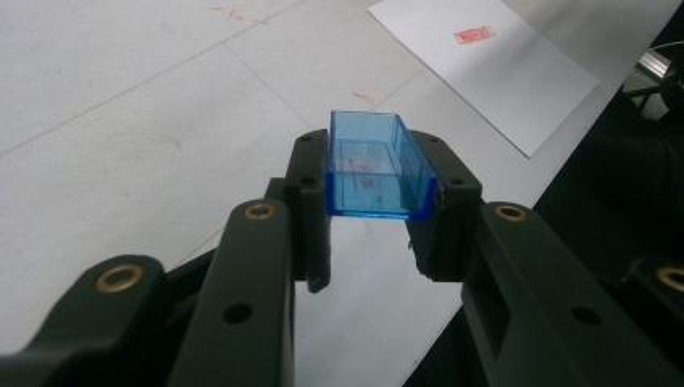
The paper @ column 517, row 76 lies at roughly 24.9 cm from the camera.
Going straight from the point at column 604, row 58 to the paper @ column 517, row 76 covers 9.3 cm.
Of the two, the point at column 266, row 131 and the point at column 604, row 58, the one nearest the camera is the point at column 266, row 131.
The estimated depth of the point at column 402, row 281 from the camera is 17.2 cm.
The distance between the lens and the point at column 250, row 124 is 19.1 cm.
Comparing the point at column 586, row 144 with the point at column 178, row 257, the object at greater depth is the point at column 586, row 144.
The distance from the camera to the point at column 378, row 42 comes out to 23.6 cm.
